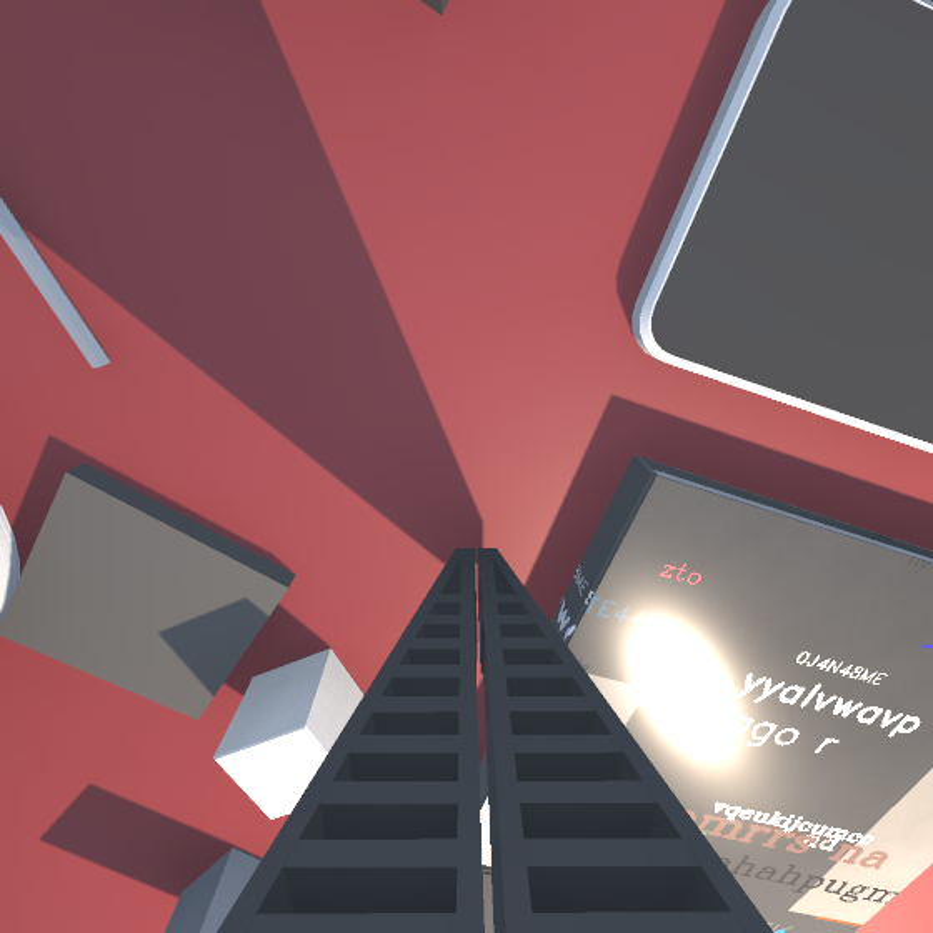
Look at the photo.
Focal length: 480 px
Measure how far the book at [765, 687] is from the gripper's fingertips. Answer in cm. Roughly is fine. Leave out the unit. 9
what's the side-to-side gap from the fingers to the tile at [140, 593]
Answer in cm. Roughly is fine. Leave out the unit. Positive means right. -9
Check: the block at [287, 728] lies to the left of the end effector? yes
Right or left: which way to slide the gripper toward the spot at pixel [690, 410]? right
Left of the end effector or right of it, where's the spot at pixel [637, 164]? right
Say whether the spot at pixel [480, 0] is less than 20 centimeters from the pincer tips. yes
